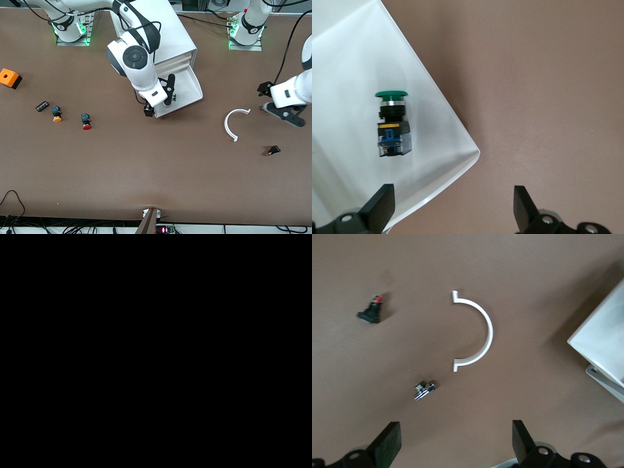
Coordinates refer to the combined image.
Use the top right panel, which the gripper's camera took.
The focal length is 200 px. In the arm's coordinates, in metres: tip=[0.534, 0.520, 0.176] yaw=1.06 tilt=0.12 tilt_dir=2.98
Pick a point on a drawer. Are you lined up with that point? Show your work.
Drawer: at (347, 57)
Going straight down, the gripper lands at: (463, 165)
Gap right in the image ≈ -0.154 m
Gap up in the image ≈ 0.140 m
Image right, in the arm's axes = (cos(yaw), sin(yaw)) = (cos(1.06), sin(1.06)) = (0.489, 0.872)
Image up, in the arm's axes = (-sin(yaw), cos(yaw)) = (-0.872, 0.489)
Move = gap right * image right + gap up * image up = -0.154 * (0.489, 0.872) + 0.140 * (-0.872, 0.489) = (-0.197, -0.066) m
Target = tip + move = (0.534, 0.520) + (-0.197, -0.066) = (0.337, 0.454) m
Distance to move = sqrt((-0.197)^2 + (-0.066)^2) = 0.208 m
Lined up (within 0.02 m)? 0.208 >= 0.02, so no
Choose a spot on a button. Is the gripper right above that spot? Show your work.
Button: at (392, 124)
Going straight down, the gripper lands at: (463, 165)
Gap right in the image ≈ -0.079 m
Gap up in the image ≈ 0.052 m
Image right, in the arm's axes = (cos(yaw), sin(yaw)) = (cos(1.06), sin(1.06)) = (0.489, 0.872)
Image up, in the arm's axes = (-sin(yaw), cos(yaw)) = (-0.872, 0.489)
Move = gap right * image right + gap up * image up = -0.079 * (0.489, 0.872) + 0.052 * (-0.872, 0.489) = (-0.084, -0.043) m
Target = tip + move = (0.534, 0.520) + (-0.084, -0.043) = (0.450, 0.477) m
Distance to move = sqrt((-0.084)^2 + (-0.043)^2) = 0.094 m
Lined up (within 0.02 m)? 0.094 >= 0.02, so no
